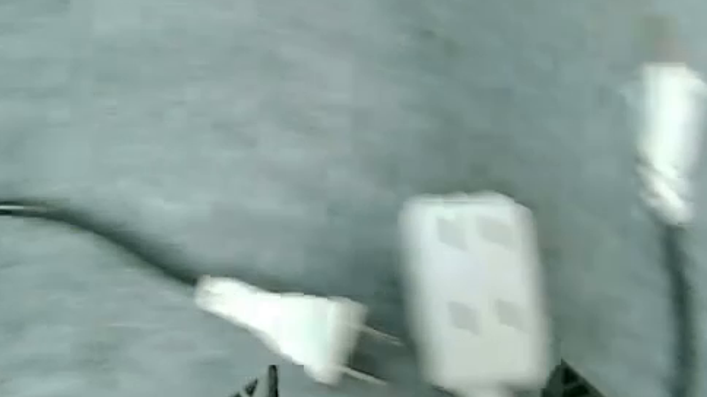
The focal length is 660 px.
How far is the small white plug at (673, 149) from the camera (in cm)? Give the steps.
Real size ≈ 4.1 cm
Edge pixels: (669, 222), (678, 63)
Size in the image = √((678 − 669)² + (222 − 63)²) = 159 px
Distance from the camera = focal length × real size / size in the image = 660 × 4.1 / 159 = 17.0 cm
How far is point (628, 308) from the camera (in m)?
0.17
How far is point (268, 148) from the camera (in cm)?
16.9
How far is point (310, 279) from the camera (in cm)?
16.9
